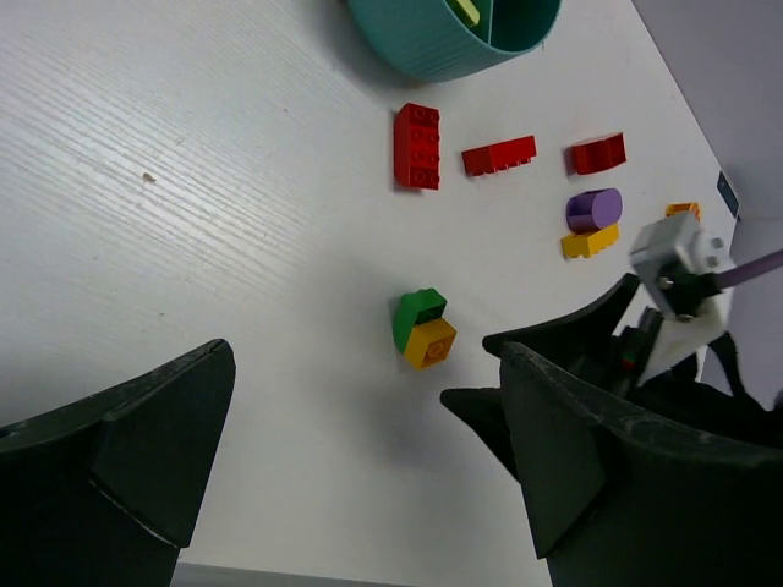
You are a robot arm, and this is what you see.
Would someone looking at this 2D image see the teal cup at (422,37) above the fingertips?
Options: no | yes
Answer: yes
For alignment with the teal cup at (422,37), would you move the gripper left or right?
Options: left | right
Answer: right
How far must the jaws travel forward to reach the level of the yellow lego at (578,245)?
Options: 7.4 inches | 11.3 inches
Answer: 11.3 inches
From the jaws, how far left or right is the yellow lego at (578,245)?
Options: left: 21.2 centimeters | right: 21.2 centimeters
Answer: right: 21.2 centimeters
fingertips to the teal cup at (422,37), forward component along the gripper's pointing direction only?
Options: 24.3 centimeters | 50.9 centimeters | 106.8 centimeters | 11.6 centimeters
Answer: 24.3 centimeters
